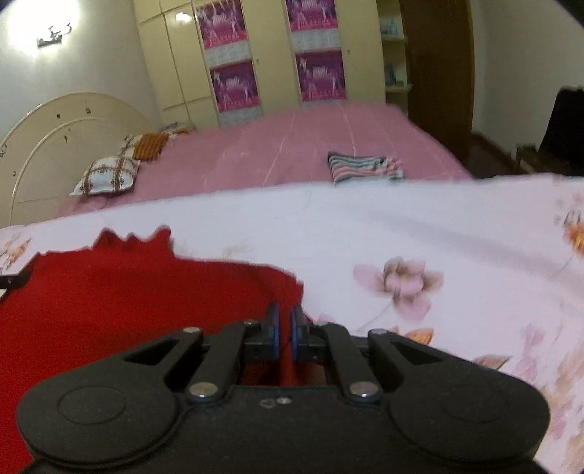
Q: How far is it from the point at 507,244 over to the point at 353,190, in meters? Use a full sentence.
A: The point at 353,190 lies at a distance from the point at 507,244 of about 0.167 m.
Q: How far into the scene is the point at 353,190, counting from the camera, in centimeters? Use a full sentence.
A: The point at 353,190 lies at roughly 27.5 cm from the camera.
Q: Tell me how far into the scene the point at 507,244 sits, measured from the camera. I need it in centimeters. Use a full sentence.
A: From the viewpoint of this photo, the point at 507,244 is 17.6 cm away.
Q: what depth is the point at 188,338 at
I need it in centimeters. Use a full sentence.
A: Seen from the camera, the point at 188,338 lies at a depth of 8.2 cm.
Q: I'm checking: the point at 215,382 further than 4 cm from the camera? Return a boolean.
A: True
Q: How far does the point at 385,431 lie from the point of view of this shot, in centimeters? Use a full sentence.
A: The camera is separated from the point at 385,431 by 4.2 cm.
